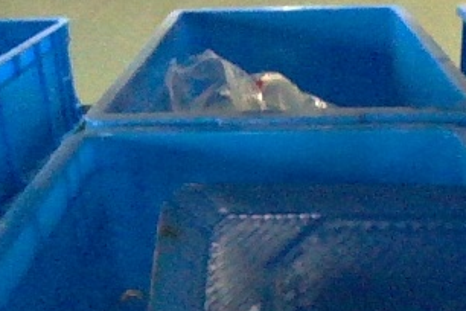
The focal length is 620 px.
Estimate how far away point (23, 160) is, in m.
0.766
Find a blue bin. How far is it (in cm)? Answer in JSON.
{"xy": [402, 61], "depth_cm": 83.3}
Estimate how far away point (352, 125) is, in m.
0.509
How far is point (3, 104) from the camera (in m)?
0.714
